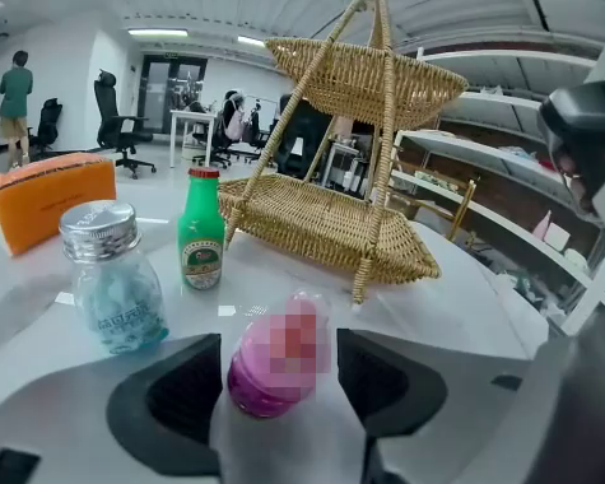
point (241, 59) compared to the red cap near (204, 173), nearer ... the red cap near (204, 173)
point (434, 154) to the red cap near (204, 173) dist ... 8.6 ft
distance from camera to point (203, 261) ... 0.4 ft
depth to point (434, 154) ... 6.3 ft
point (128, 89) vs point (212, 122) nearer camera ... point (212, 122)
